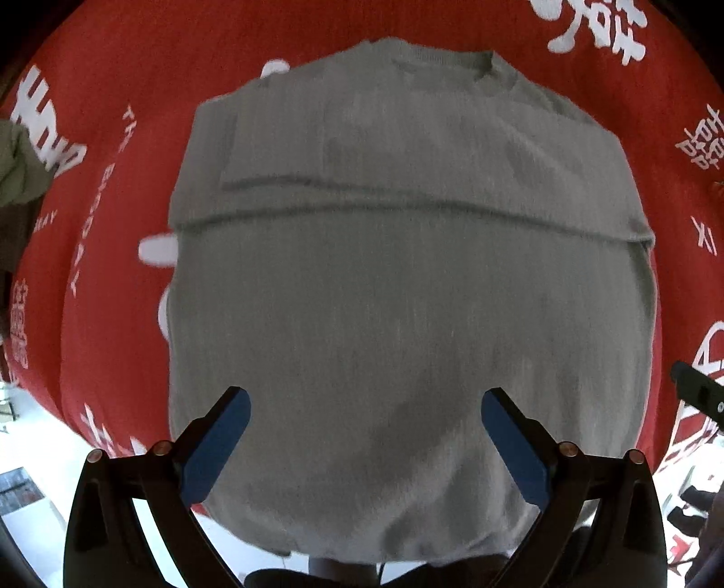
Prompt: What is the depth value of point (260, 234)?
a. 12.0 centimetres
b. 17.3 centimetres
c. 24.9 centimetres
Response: b

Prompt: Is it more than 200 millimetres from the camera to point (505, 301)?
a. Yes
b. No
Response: b

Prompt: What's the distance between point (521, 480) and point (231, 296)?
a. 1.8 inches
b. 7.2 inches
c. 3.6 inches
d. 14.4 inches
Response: b

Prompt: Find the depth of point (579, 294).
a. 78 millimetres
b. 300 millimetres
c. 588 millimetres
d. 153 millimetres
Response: d

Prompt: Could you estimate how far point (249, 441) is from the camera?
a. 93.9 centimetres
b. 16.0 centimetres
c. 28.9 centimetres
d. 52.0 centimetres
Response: b

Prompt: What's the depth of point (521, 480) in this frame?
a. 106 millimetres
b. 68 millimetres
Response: b

